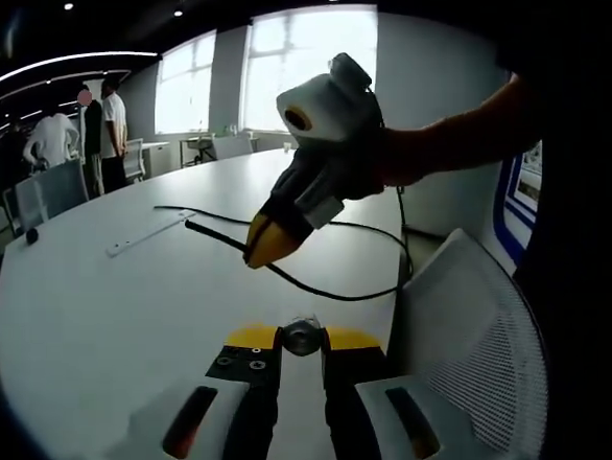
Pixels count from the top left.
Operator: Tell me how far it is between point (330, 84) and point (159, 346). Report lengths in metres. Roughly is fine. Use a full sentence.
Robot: A string stretched from point (330, 84) to point (159, 346) would measure 0.36 m.
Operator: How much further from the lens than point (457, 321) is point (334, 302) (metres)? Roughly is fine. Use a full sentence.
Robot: Point (334, 302) sits deeper in the scene than point (457, 321), by 0.14 m.
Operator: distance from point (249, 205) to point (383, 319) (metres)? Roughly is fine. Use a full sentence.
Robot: Measured in 3D, the distance from point (249, 205) to point (383, 319) is 0.54 m.
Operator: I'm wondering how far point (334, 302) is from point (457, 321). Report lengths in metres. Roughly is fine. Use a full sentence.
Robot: The actual distance between point (457, 321) and point (334, 302) is close to 0.20 m.
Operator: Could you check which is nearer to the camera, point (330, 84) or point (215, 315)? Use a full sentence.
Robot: Comparing how far point (330, 84) and point (215, 315) are from the camera, the nearer is point (330, 84).
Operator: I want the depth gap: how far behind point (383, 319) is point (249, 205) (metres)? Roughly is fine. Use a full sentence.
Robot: Subtracting the depth of point (383, 319) from that of point (249, 205) gives 0.37 m.
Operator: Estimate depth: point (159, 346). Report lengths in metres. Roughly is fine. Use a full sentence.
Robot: From the viewpoint of this photo, point (159, 346) is 0.22 m away.
